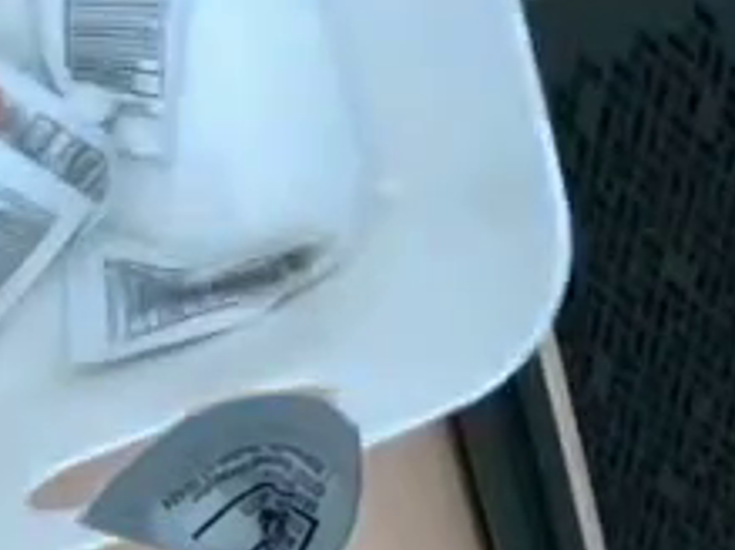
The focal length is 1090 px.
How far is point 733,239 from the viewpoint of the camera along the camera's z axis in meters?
0.594

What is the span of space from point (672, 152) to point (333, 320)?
379 mm

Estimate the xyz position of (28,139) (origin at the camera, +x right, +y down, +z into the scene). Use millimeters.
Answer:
(-70, -29, 222)

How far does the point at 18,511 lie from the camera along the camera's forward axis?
178 mm

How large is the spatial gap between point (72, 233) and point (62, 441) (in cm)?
4.7

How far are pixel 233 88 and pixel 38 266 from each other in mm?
57

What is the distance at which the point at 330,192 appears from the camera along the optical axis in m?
0.248

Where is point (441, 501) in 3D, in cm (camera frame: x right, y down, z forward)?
(1.7, 5.6, 27.1)

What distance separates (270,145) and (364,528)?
9.5 centimetres

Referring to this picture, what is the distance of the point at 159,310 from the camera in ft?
0.783

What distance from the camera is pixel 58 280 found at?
0.758 feet

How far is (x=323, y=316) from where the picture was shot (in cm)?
23.7

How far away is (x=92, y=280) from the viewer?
0.768 feet

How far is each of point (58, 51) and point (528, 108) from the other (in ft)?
0.332

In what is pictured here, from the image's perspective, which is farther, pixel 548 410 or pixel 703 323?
pixel 703 323

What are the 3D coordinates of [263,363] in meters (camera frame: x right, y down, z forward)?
(-0.023, 0.019, 0.236)

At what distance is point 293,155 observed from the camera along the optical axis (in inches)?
9.63

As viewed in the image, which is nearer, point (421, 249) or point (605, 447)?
point (421, 249)

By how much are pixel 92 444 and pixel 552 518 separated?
0.374 feet

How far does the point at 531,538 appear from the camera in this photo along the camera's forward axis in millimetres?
273
